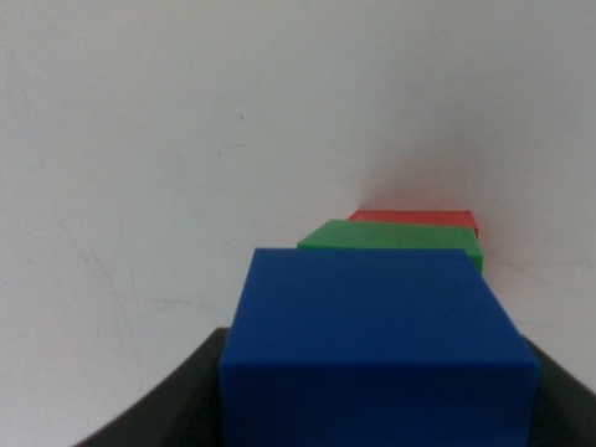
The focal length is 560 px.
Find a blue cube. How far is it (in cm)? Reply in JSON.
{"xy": [378, 355], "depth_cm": 9.5}
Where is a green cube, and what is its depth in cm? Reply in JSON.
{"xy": [342, 234], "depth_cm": 20.4}
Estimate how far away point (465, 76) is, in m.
0.227
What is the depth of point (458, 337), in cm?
10.3
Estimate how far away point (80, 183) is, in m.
0.268
